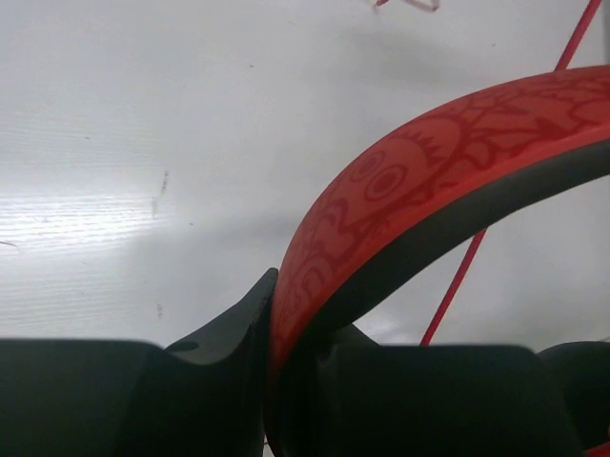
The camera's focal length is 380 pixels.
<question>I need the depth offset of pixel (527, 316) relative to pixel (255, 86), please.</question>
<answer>183 millimetres</answer>
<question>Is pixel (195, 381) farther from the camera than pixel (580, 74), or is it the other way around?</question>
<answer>Pixel (580, 74)</answer>
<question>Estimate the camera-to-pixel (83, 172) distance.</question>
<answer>352 millimetres</answer>
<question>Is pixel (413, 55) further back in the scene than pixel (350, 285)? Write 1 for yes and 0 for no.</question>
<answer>1</answer>
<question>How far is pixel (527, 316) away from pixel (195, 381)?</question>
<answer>687 millimetres</answer>
